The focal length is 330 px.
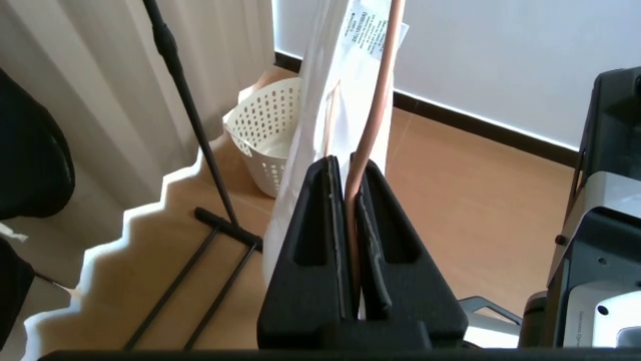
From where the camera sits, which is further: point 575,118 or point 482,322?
point 575,118

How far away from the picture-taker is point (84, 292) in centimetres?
111.7

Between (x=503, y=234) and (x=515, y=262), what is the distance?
0.117m

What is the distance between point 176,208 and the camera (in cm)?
132.1

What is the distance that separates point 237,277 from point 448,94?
117.6cm

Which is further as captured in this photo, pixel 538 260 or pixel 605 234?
pixel 538 260

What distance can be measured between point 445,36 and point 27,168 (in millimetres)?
1334

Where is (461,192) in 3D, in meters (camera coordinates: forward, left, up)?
(1.379, -0.619, -0.049)

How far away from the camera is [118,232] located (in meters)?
1.203

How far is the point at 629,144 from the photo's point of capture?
0.362 metres

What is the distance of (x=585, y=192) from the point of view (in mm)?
345

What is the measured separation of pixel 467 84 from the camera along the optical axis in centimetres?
136.8

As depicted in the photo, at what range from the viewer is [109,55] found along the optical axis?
88.1cm

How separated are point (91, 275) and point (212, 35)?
3.234 ft

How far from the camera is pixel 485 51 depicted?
1231 mm

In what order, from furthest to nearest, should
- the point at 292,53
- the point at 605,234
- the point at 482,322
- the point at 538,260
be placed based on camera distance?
the point at 292,53 → the point at 538,260 → the point at 482,322 → the point at 605,234

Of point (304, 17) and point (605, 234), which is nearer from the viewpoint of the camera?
point (605, 234)

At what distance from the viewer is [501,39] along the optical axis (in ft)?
3.852

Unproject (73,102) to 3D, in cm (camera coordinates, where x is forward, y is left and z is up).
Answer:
(84.8, 64.9, 20.7)

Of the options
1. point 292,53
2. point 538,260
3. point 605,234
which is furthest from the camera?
point 292,53

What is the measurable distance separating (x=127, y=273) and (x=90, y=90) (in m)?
0.648

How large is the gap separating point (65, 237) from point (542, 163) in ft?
6.229

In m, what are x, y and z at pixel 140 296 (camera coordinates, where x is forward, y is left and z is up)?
(1.105, 0.611, -0.401)
